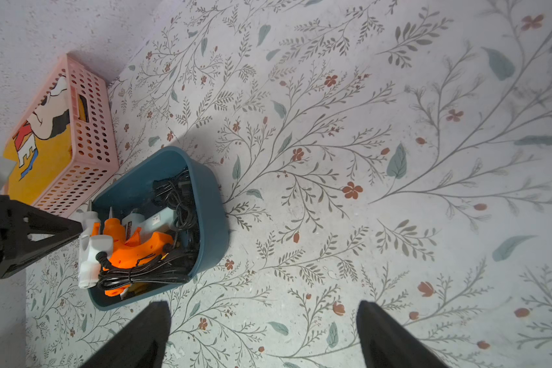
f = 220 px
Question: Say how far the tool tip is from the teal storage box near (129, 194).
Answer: about 356 millimetres

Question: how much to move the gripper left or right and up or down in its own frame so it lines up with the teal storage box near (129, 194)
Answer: left 227 millimetres, down 81 millimetres

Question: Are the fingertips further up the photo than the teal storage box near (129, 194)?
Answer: no

